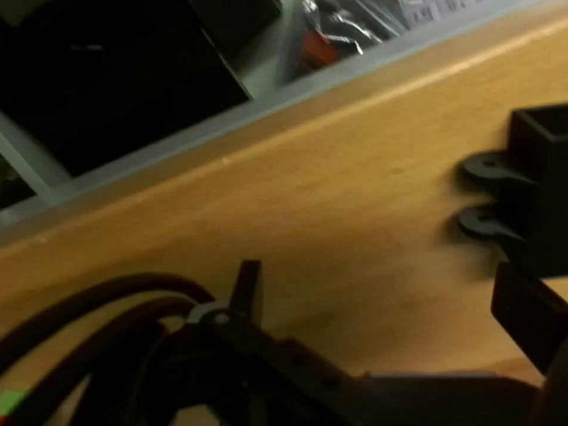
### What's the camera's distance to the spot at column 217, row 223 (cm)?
23.6

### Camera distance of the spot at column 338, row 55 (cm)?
29.8

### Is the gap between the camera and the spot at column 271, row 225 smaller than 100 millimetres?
Nope.

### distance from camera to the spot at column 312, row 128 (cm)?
20.6

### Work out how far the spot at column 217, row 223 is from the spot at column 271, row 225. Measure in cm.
2.9

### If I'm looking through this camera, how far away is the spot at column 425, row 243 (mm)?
242

